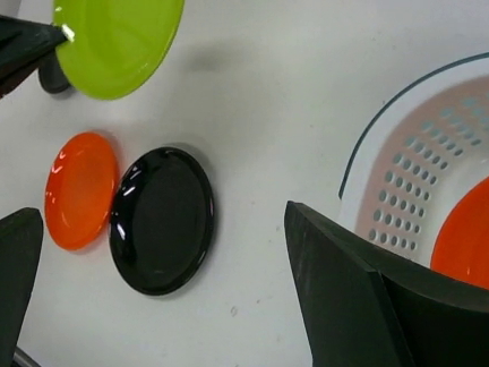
If you cut the photo in half but wanted to keep the orange plate located at <84, 171>, which half would you keep, left or right?
Answer: left
Would someone who claims the orange plate located at <84, 171> lies right of the image centre be mistaken?
Answer: yes
